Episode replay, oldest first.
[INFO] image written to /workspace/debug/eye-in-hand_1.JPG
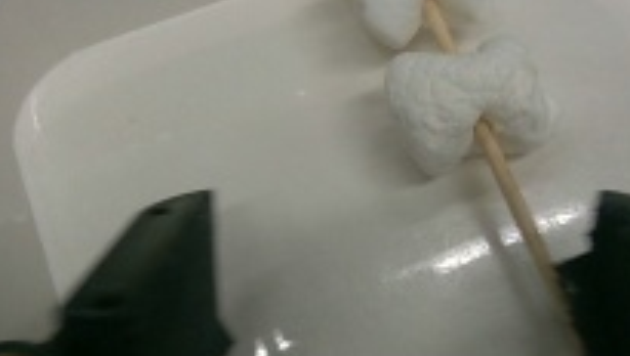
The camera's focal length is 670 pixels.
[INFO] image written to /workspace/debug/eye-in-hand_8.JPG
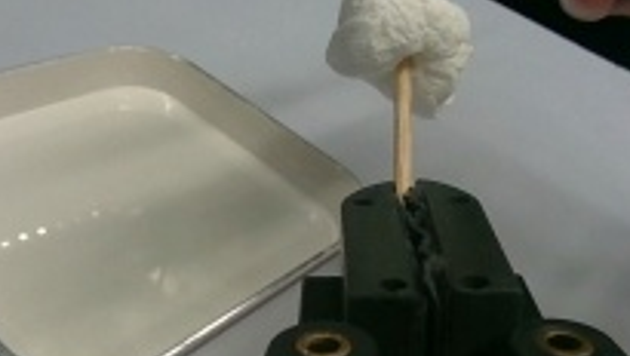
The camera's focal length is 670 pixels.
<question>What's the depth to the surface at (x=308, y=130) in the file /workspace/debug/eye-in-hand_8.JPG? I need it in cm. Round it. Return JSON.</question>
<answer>{"estimate_cm": 33}</answer>
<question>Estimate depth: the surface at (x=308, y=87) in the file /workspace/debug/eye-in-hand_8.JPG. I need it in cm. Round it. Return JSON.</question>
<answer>{"estimate_cm": 37}</answer>
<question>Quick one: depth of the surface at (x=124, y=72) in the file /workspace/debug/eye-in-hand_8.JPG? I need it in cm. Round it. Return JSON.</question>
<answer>{"estimate_cm": 32}</answer>
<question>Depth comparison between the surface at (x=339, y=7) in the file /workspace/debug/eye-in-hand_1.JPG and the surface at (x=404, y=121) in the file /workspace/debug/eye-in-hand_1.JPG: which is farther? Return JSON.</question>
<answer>{"estimate": "surface at (x=339, y=7) in the file /workspace/debug/eye-in-hand_1.JPG"}</answer>
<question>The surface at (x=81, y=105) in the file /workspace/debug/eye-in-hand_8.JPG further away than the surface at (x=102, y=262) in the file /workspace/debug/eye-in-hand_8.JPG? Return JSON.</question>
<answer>{"estimate": true}</answer>
